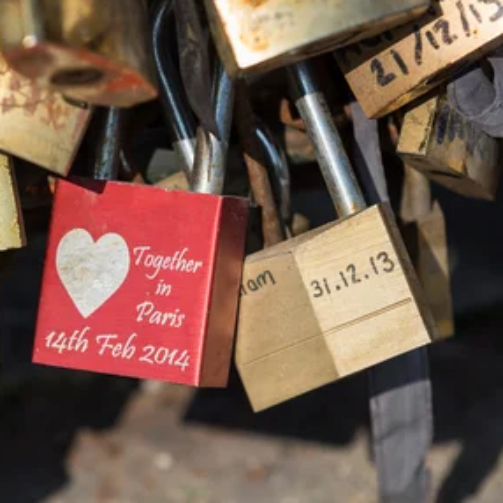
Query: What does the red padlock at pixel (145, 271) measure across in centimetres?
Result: 4.5
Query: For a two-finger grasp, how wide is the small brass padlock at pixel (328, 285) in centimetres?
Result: 4.2
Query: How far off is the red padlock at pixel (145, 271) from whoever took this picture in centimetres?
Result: 40.5
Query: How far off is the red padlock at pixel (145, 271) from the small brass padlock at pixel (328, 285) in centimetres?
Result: 4.3
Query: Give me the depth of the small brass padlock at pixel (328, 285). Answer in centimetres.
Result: 40.8
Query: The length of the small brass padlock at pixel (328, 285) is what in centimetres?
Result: 7.6
